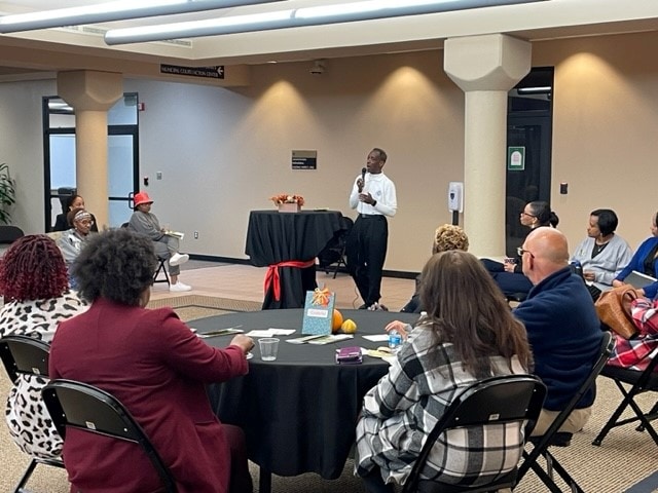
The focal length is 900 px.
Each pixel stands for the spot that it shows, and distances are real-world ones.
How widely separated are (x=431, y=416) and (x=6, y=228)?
588 inches

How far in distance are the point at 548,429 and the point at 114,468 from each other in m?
1.57

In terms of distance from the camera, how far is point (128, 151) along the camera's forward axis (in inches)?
606

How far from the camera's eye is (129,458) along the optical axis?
9.03 ft

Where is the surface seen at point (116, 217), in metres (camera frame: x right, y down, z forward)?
(-3.70, -0.51, 15.77)

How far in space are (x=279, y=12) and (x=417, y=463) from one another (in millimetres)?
6366

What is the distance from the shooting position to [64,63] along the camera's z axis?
38.4 feet

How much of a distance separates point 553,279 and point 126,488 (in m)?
1.77

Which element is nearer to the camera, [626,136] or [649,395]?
[649,395]

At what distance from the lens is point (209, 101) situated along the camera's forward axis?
46.4 feet

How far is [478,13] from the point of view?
8.61 m

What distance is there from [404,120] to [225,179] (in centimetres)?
343

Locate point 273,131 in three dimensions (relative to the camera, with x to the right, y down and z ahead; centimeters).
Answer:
(-82, -170, 1344)

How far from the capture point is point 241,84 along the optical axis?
1355 centimetres

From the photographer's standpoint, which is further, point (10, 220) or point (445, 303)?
point (10, 220)

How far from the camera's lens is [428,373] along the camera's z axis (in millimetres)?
2766

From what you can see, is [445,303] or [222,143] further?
[222,143]

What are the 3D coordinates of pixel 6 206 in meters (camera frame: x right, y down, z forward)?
(-6.06, -0.74, 16.98)

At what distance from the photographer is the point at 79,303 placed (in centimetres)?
361

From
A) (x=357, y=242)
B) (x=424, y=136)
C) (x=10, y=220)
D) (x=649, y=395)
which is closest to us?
(x=649, y=395)

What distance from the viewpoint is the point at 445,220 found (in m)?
11.6

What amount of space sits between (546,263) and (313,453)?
1.18 meters

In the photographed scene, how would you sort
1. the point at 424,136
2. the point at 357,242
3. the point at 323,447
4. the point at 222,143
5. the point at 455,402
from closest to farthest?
the point at 455,402, the point at 323,447, the point at 357,242, the point at 424,136, the point at 222,143
